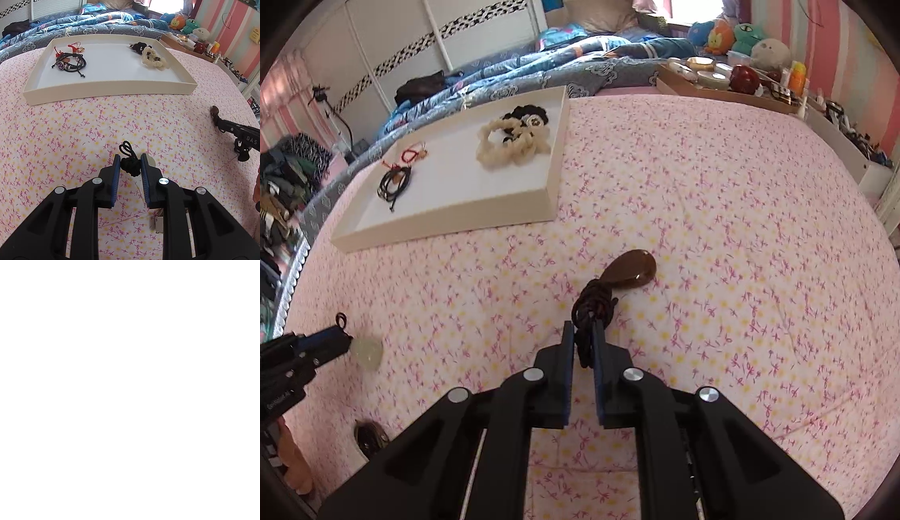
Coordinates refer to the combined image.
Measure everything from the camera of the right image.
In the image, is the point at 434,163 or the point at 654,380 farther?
the point at 434,163

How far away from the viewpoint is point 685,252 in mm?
160

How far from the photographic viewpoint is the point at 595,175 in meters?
0.214

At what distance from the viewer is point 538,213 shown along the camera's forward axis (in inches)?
7.21

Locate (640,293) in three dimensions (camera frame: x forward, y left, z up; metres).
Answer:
(0.150, -0.037, -0.019)

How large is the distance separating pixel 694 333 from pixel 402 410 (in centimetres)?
21.0

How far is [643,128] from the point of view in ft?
0.823

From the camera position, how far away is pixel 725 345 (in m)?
0.123

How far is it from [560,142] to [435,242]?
156 mm

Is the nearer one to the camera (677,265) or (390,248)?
(677,265)

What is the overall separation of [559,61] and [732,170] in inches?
46.69

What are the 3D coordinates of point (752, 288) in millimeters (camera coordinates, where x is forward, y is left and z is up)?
(137, -116, -17)

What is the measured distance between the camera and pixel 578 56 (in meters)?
0.916

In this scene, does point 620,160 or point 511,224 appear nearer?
point 511,224

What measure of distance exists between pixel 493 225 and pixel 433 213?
54 millimetres

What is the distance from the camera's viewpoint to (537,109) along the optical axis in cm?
27.8

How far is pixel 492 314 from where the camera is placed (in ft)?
0.512

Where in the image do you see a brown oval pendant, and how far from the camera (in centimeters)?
(631,269), 15.0 centimeters
